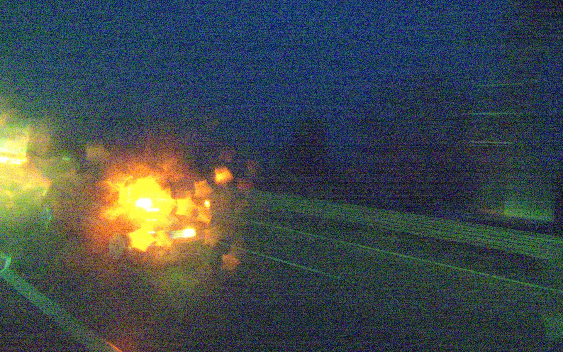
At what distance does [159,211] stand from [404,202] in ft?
136

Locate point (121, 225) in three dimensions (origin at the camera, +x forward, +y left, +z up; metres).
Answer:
(4.22, 2.35, -0.58)

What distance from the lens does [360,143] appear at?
82.4 ft

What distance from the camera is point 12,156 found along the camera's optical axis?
2100 centimetres

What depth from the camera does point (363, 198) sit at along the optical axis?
488 inches

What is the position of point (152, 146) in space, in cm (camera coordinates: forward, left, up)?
(3323, 1502, 417)

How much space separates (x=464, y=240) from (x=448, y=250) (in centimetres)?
62

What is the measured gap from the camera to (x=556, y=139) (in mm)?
17515

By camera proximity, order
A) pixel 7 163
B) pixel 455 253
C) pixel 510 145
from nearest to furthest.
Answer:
pixel 455 253
pixel 510 145
pixel 7 163

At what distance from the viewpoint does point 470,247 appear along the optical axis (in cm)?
1096

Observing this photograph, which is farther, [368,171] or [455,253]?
[368,171]

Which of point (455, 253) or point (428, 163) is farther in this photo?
point (428, 163)

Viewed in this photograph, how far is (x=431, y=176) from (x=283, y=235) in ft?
70.9

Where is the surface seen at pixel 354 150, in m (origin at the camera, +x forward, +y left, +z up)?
(25.32, -6.23, 2.77)

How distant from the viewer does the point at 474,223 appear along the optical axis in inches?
445

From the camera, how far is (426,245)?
35.4 feet

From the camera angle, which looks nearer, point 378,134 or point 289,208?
point 289,208

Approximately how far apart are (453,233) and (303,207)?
6109 millimetres

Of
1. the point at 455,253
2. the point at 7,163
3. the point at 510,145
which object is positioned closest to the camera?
the point at 455,253

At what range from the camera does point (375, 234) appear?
38.6ft

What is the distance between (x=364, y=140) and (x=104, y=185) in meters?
23.0

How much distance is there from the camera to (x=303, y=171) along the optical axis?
88.2 ft

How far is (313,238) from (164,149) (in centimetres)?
2897
